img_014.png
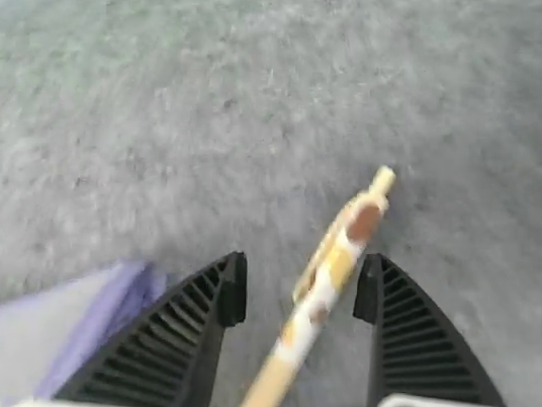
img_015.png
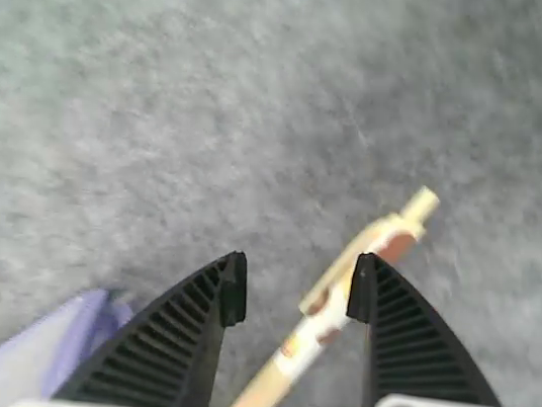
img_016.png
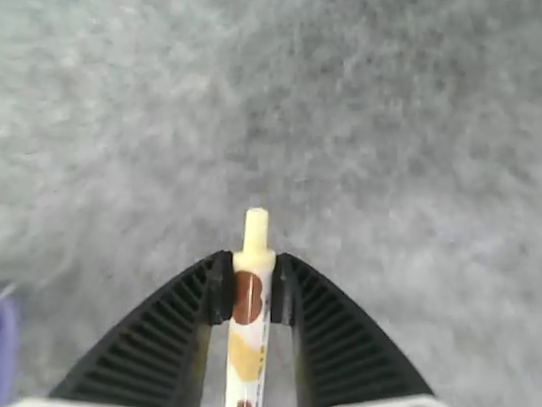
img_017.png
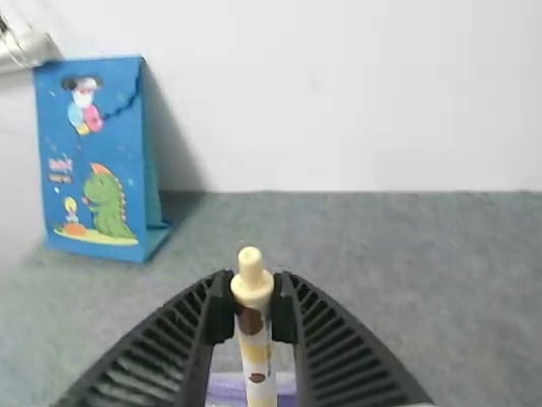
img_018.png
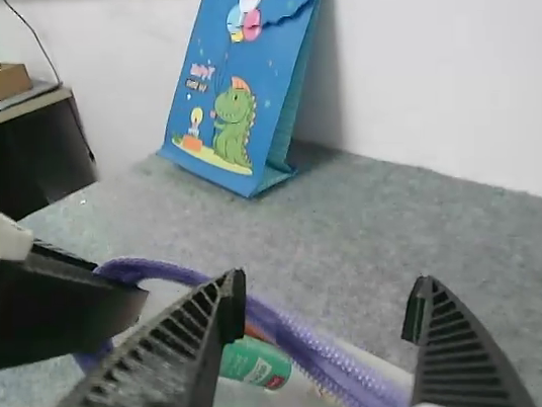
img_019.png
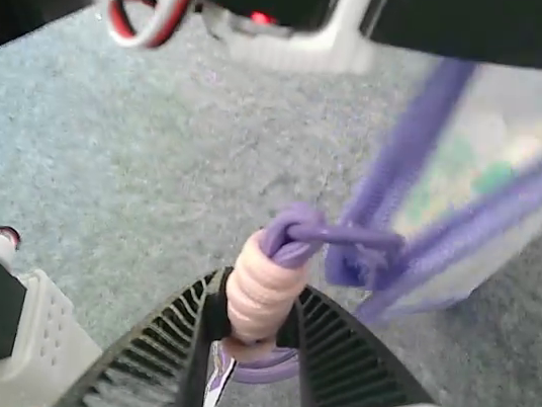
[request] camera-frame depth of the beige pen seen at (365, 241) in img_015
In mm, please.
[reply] 146 millimeters
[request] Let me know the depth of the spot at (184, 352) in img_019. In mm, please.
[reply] 92 millimeters
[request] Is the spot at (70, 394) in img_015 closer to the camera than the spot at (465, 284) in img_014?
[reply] yes
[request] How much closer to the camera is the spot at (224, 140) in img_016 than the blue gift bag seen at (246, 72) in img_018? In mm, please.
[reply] 406 millimeters
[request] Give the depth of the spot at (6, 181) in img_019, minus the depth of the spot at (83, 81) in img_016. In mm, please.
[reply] 277 millimeters
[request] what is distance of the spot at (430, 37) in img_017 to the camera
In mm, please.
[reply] 435 millimeters
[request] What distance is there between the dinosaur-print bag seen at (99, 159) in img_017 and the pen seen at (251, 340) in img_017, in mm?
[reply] 565 millimeters
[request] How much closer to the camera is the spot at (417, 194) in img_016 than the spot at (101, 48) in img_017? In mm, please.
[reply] 472 millimeters
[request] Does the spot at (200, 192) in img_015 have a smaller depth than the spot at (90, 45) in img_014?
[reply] yes
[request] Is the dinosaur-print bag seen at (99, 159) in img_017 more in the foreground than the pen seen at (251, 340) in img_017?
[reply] no
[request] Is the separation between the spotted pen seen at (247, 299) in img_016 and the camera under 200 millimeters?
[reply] yes
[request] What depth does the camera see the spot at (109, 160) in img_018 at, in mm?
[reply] 1261 millimeters
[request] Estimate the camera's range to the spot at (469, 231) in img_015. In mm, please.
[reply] 142 millimeters
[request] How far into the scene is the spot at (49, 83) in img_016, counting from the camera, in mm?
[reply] 142 millimeters
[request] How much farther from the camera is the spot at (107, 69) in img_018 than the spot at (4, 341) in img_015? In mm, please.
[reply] 802 millimeters
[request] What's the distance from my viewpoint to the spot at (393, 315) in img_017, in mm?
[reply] 441 millimeters
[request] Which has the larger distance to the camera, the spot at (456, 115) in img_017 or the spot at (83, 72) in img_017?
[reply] the spot at (83, 72) in img_017
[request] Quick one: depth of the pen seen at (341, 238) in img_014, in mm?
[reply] 159 millimeters
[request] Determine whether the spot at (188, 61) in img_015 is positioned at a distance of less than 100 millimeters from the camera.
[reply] no
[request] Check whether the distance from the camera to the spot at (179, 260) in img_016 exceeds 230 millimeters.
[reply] no
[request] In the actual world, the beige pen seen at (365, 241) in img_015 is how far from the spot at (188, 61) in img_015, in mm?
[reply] 90 millimeters
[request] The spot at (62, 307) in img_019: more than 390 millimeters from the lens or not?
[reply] no
